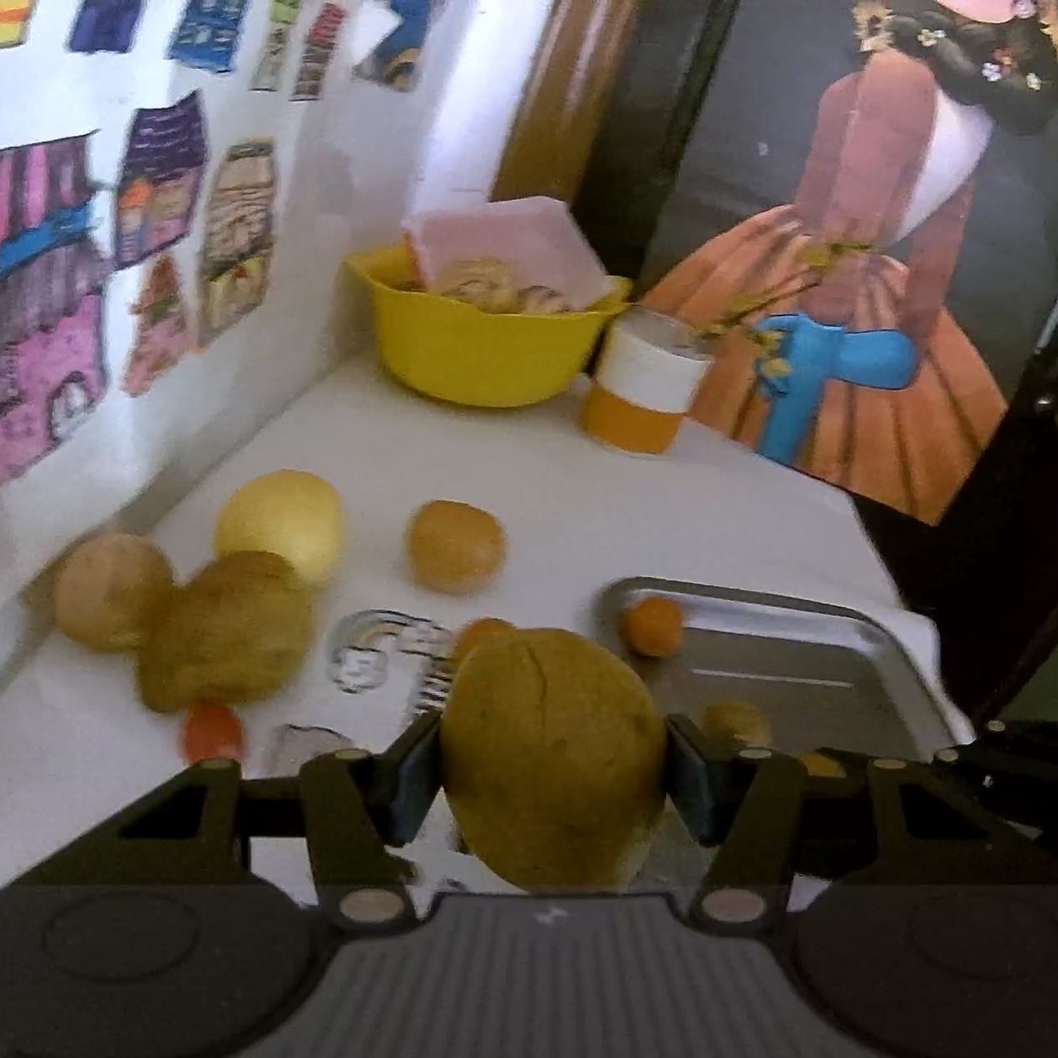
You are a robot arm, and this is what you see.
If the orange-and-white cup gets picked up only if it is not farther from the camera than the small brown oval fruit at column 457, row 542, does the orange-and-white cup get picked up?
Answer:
no
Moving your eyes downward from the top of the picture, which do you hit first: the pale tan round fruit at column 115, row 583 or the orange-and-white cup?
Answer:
the orange-and-white cup
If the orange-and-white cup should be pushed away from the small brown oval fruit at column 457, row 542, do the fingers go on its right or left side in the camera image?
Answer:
left
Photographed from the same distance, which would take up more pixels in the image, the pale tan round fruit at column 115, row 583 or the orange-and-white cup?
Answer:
the orange-and-white cup
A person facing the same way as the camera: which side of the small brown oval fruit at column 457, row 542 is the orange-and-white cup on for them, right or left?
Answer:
right
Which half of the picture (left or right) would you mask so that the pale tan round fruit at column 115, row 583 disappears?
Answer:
left
